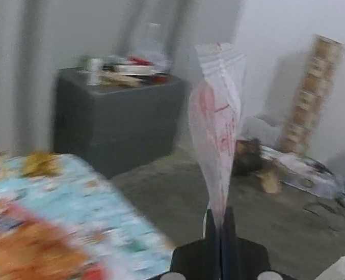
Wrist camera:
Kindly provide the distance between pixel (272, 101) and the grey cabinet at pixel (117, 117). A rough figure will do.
111 centimetres
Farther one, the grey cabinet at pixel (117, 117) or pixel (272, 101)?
pixel (272, 101)
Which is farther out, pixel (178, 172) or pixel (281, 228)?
pixel (178, 172)
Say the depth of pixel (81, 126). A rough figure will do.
122 centimetres
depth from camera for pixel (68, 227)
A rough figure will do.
37 centimetres
